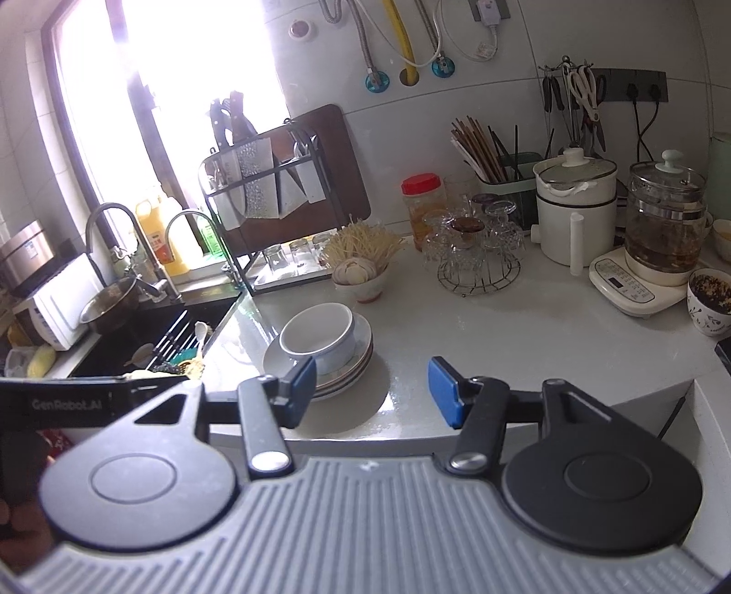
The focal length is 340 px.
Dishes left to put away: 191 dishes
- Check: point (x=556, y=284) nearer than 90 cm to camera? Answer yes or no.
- Yes.
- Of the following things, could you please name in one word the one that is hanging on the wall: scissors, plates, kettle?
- Scissors
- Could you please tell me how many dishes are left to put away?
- 191 dishes
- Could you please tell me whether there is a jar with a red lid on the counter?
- Yes, there is.
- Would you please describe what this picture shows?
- A robot's gripper with blue-tipped fingers faces a kitchen counter holding stacked dishes, glasses, a white pot and a glass kettle, with a sink and a bright window on the left.
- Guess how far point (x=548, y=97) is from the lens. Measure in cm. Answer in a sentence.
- I'd estimate 60.8 cm.
